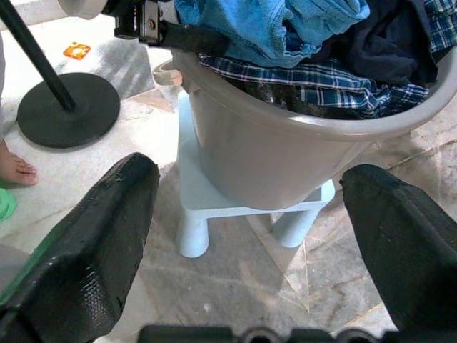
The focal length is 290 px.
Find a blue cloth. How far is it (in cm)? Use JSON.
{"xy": [325, 82], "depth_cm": 23.9}
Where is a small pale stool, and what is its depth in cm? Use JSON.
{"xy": [203, 203], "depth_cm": 50.3}
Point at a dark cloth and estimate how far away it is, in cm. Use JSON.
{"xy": [384, 48], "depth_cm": 25.2}
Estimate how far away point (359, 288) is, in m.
0.722
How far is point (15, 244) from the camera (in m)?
0.702
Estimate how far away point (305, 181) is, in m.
0.373
